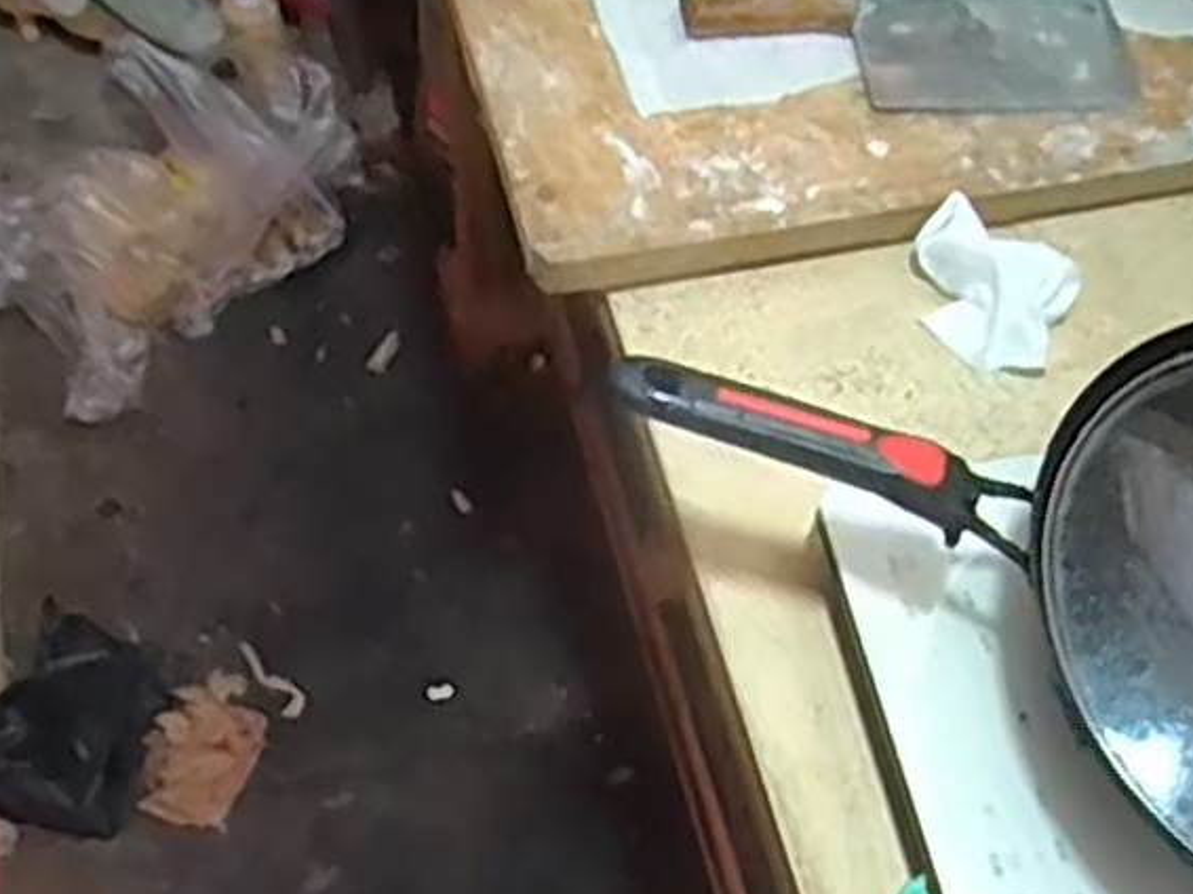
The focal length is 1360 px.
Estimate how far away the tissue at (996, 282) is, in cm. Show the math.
Opposite edges: (916, 235), (1061, 321)
Actual size: about 10.0 cm
Size in the image = sqrt((1061 - 916)^2 + (321 - 235)^2) = 169 px
Distance from the camera = focal length * actual size / size in the image = 1360 * 10.0 / 169 = 80.5 cm
